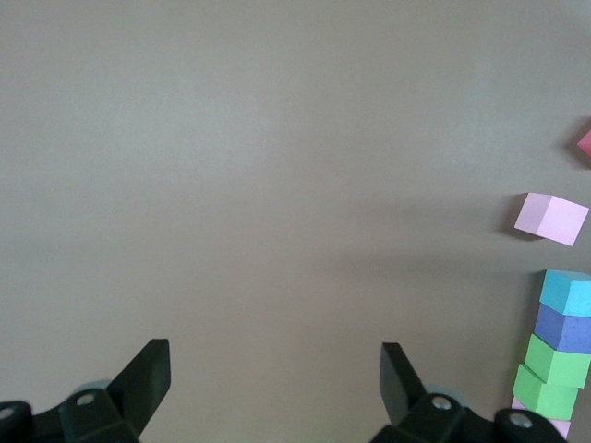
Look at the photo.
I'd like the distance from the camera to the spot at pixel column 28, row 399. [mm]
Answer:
669 millimetres
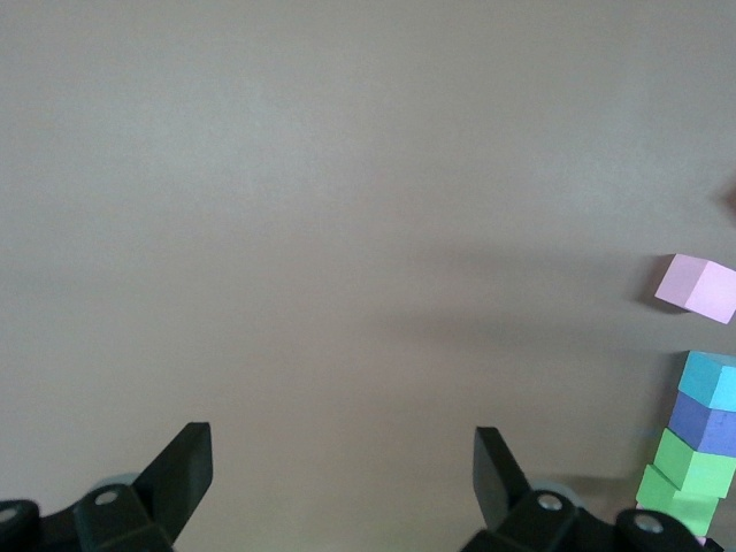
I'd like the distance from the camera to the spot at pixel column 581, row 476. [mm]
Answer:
646 millimetres
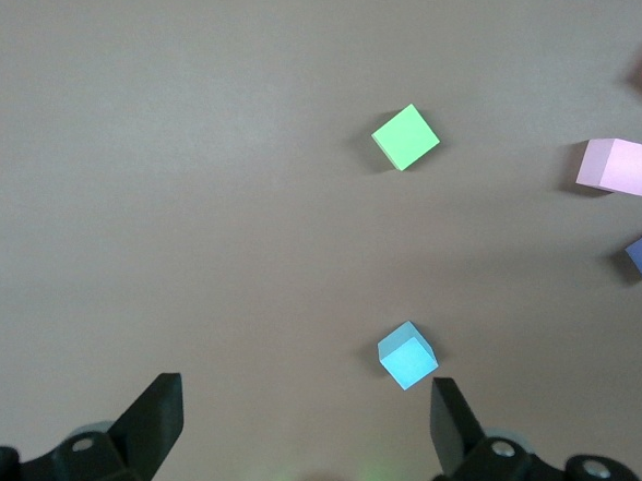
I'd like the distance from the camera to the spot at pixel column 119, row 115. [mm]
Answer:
613 millimetres
